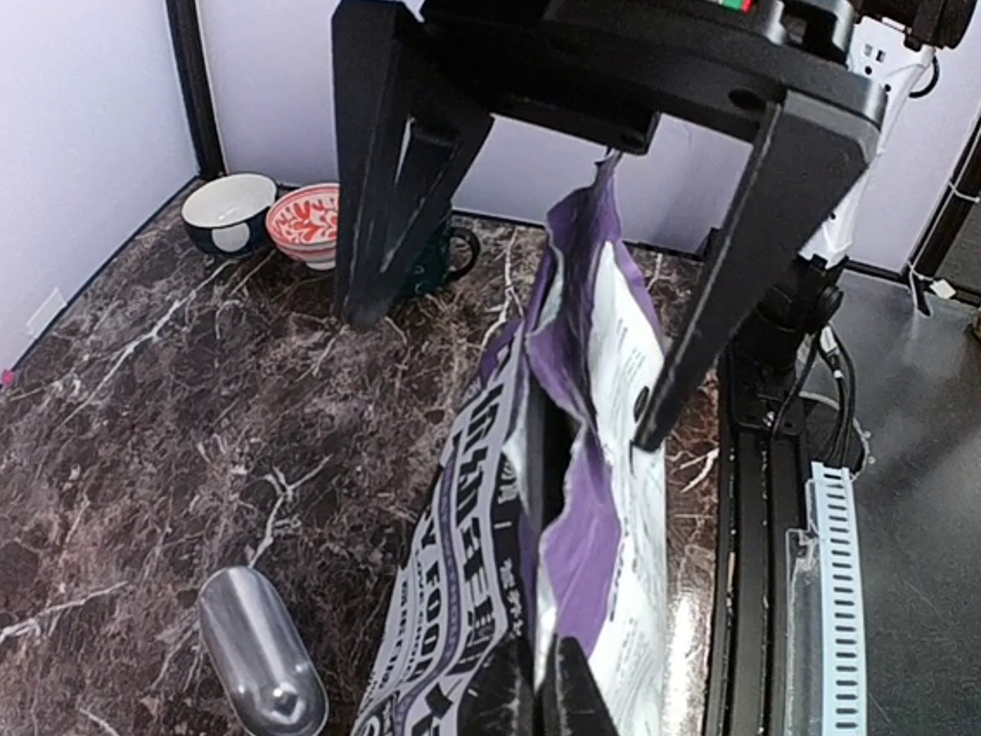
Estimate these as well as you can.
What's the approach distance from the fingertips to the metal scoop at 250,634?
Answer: About 14.1 centimetres along the axis.
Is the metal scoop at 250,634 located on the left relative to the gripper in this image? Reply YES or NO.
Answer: YES
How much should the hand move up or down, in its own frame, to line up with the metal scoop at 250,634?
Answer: Go 19.1 centimetres down.
